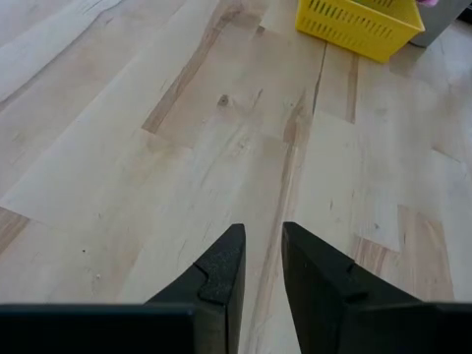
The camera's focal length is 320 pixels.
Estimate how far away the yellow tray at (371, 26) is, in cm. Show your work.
Actual span ≈ 13.6 cm
Opposite edges: (302, 31), (421, 31)
Span in the image = 421 - 302 = 119 px
Depth = focal length × actual span / span in the image = 320 × 13.6 / 119 = 36.6 cm
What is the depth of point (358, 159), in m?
0.288
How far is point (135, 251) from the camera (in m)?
0.189
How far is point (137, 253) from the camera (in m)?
0.189
